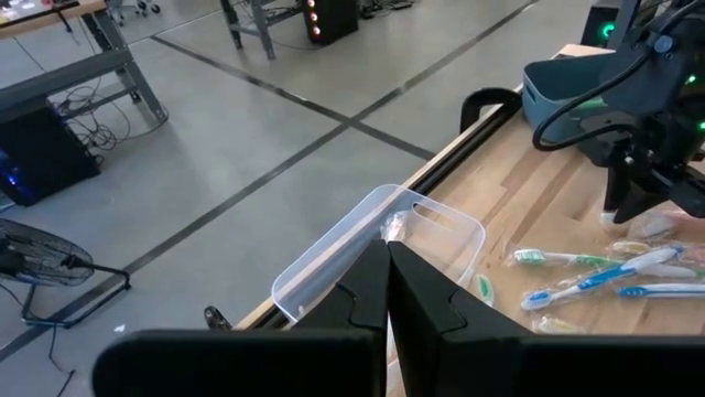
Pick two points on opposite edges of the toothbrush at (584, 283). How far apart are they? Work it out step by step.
Physical span ≈ 18.7 cm
Endpoints: (521, 306), (681, 250)
Span in the image = sqrt((681 - 521)^2 + (306 - 250)^2) = 170 px
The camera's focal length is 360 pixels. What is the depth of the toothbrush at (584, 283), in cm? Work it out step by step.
Depth = focal length * physical span / span in the image = 360 * 18.7 / 170 = 39.6 cm
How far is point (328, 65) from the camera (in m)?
3.095
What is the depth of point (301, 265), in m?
0.393
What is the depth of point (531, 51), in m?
2.732
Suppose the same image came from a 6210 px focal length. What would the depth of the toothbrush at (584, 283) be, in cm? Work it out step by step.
Depth = focal length * physical span / span in the image = 6210 * 18.7 / 170 = 683.1 cm
